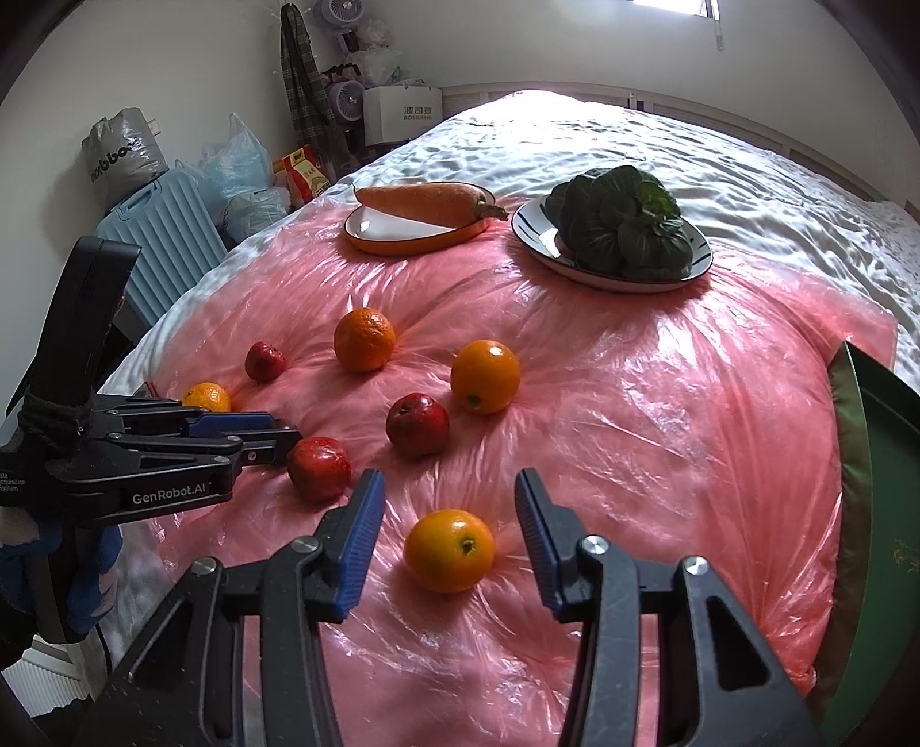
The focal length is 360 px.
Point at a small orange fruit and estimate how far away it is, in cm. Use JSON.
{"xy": [365, 335], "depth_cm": 22.3}
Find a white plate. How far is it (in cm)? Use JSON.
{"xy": [532, 226], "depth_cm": 32.2}
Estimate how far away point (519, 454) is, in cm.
16.9
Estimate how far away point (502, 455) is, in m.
0.173
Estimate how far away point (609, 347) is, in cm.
19.8
